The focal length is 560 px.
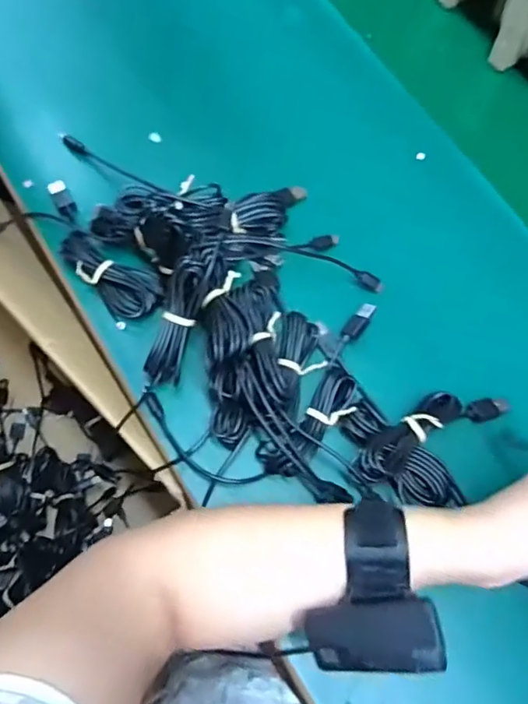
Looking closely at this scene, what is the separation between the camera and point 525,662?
373 millimetres

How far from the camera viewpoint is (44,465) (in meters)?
0.607

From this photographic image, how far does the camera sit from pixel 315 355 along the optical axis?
421mm

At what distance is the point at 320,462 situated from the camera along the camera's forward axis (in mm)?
383

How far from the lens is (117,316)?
0.424 meters

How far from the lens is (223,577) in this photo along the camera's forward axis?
0.326m

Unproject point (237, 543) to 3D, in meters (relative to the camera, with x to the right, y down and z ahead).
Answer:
(-0.016, 0.116, 0.340)

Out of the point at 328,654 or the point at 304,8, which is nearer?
the point at 328,654

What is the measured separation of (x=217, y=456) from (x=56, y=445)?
315 mm

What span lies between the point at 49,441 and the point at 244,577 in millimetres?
382

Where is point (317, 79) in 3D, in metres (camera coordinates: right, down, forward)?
(0.052, -0.264, 0.546)

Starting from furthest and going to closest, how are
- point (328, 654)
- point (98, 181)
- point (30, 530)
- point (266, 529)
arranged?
1. point (30, 530)
2. point (98, 181)
3. point (266, 529)
4. point (328, 654)

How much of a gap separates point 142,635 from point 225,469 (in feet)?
0.398

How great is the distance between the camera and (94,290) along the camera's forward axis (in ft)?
1.405

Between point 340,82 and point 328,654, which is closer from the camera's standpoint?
point 328,654

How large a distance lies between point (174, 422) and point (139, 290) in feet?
0.343

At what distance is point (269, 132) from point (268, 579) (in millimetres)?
411

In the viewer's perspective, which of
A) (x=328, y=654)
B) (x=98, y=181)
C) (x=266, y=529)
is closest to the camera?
(x=328, y=654)

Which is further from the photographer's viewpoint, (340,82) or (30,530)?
(30,530)

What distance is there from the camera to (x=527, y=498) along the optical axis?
0.316 m

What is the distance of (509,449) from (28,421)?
0.508 metres

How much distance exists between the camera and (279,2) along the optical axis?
553 millimetres

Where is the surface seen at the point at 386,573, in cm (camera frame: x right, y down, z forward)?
(6.8, 12.3, 31.3)
